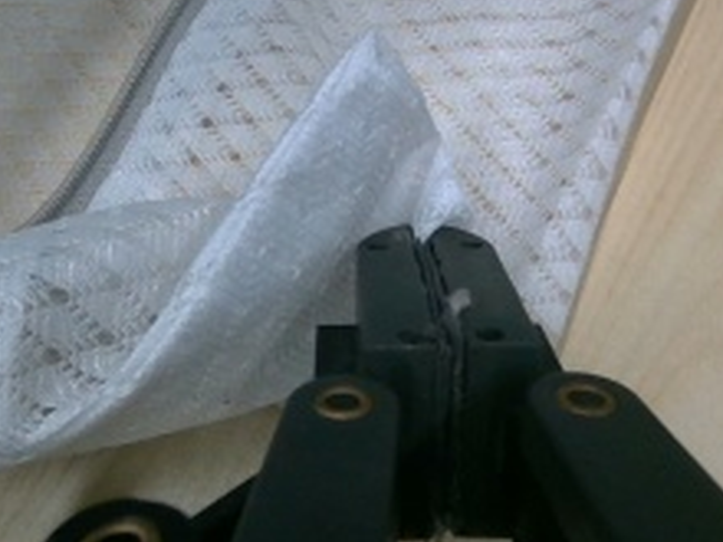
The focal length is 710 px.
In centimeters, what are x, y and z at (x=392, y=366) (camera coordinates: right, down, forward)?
(0.3, 1.0, 7.9)

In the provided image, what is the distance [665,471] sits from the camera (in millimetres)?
62

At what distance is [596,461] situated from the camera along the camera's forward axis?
0.063m

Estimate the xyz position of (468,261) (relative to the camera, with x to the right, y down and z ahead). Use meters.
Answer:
(0.014, -0.001, 0.094)

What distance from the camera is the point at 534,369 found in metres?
0.077

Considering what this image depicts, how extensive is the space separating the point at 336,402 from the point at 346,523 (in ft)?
0.056

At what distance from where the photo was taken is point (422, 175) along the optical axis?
0.351 ft

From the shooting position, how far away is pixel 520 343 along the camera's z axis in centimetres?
7.7

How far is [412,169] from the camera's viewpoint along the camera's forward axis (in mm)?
106

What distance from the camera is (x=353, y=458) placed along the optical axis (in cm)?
6.4

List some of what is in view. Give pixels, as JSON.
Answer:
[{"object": "white mesh laundry bag", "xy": [208, 251]}]

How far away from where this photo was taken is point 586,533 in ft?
0.194
